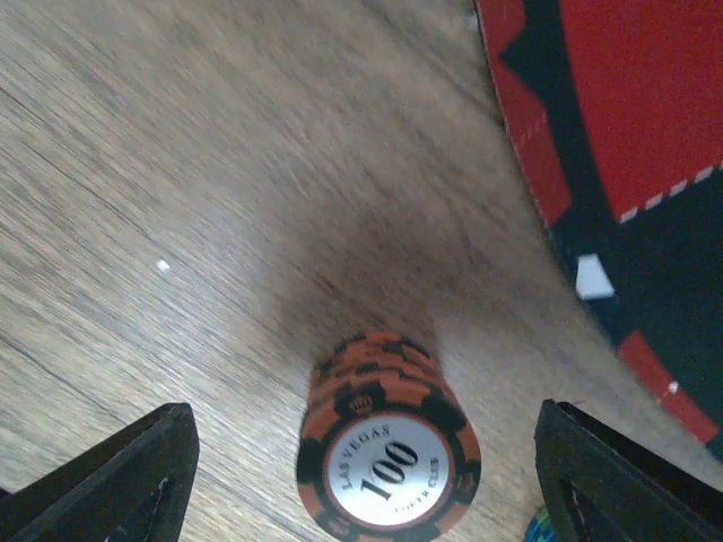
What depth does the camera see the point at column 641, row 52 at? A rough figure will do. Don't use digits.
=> Eleven centimetres.
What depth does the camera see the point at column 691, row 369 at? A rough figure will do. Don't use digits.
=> Thirteen centimetres.
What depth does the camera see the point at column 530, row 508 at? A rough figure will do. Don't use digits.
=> Fourteen centimetres.
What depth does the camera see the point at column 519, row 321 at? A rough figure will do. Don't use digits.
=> Thirteen centimetres.
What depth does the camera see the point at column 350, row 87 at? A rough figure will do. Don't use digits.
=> Twelve centimetres.
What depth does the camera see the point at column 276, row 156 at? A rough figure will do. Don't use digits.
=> Twelve centimetres.
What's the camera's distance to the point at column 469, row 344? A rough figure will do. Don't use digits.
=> Thirteen centimetres.
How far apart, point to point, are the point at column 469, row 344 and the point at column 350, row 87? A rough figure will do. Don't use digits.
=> Eight centimetres.
